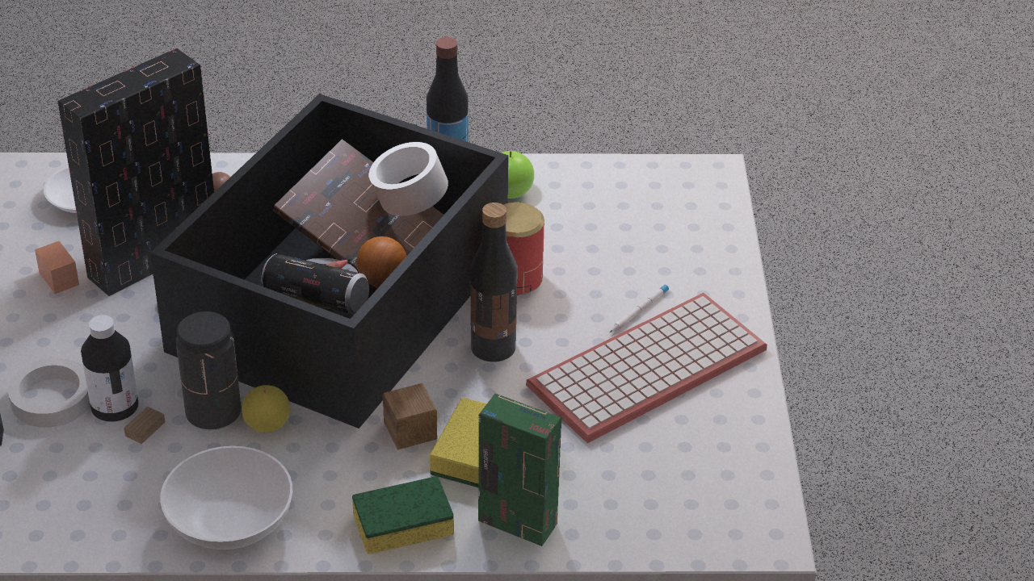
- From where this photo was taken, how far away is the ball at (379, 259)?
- about 8.3 ft
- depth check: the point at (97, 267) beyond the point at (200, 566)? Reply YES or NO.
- YES
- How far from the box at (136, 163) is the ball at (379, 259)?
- about 1.1 ft
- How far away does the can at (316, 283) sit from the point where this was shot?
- about 8.0 ft
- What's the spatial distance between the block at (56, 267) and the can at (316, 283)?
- about 1.4 ft
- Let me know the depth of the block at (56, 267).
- about 8.6 ft
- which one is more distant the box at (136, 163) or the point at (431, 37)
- the point at (431, 37)
